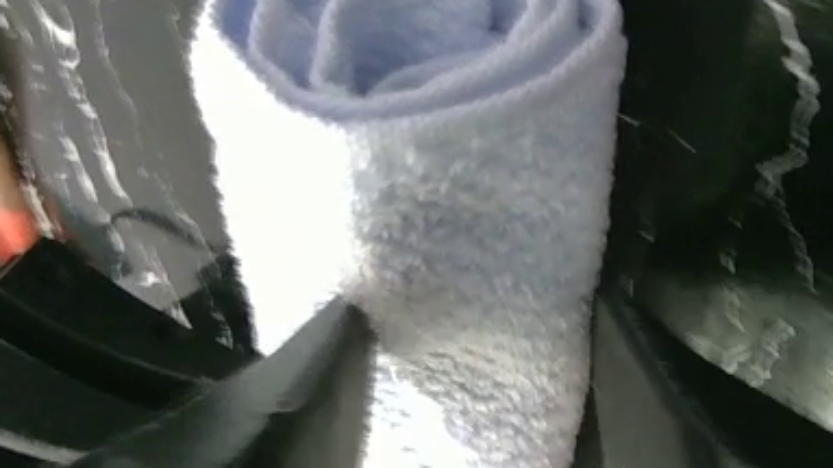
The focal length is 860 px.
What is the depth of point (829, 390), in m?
0.137
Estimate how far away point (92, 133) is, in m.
0.317
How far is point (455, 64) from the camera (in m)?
0.123
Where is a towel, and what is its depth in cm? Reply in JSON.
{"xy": [405, 66], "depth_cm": 12.7}
